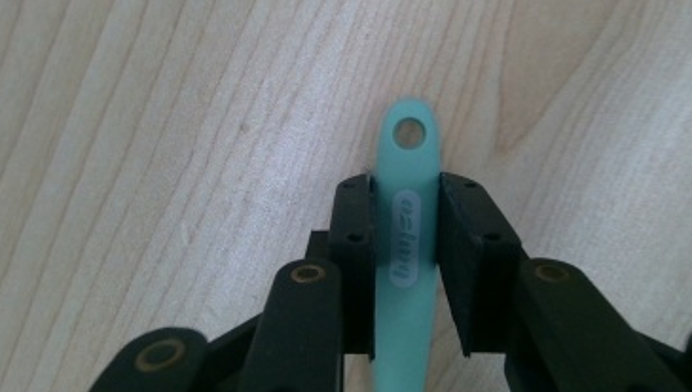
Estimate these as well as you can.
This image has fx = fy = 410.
1. I'd like the distance from the camera to pixel x=361, y=334.
Roughly 78 millimeters.
2. What is the depth value of pixel x=531, y=57?
Roughly 105 millimeters.
3. Let me check the distance from pixel x=679, y=177 to the teal handle near x=406, y=243.
Roughly 79 millimeters.
